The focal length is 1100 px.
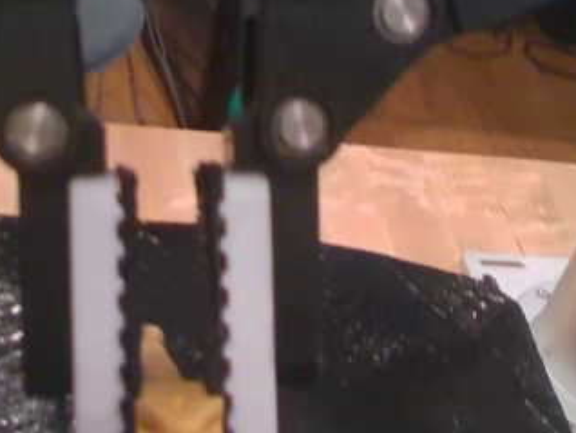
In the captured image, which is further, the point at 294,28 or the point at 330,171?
the point at 330,171

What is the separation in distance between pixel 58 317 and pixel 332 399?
0.350 m

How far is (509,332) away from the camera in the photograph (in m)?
0.557

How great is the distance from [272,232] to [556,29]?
9.029ft

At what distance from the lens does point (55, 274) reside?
0.148 meters

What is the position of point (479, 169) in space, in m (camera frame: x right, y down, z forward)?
(0.137, -0.034, 0.798)

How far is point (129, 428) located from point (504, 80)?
2.458 meters

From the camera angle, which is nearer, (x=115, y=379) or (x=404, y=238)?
(x=115, y=379)

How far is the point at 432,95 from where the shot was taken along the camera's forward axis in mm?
2413

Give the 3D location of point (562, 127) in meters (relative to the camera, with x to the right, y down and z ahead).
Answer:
(0.597, -0.193, 2.439)

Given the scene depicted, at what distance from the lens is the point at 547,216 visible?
2.551 feet

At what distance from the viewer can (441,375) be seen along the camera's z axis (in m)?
0.519

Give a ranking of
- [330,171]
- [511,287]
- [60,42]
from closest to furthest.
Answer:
[60,42] < [511,287] < [330,171]

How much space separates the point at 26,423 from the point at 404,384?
172 mm

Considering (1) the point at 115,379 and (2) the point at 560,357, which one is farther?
(2) the point at 560,357

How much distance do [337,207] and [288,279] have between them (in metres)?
0.566

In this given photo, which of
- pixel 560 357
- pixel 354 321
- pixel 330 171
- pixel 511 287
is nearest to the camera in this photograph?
pixel 354 321

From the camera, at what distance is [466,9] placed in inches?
6.00

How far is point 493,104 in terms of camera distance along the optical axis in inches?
96.38

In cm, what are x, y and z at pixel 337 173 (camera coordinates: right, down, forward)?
(3.4, -2.9, 74.7)

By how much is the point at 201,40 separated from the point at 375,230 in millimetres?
1405

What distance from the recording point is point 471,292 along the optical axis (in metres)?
0.571

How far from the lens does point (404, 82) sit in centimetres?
242.4
